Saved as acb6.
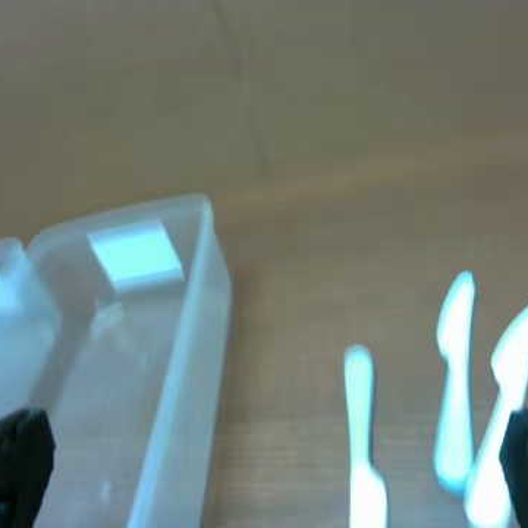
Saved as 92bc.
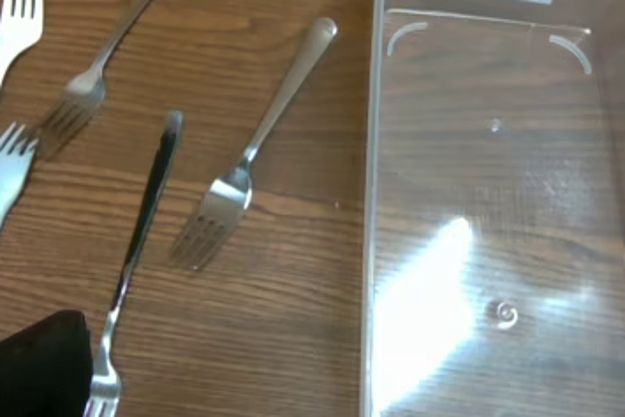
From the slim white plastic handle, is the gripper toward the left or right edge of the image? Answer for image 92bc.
Right.
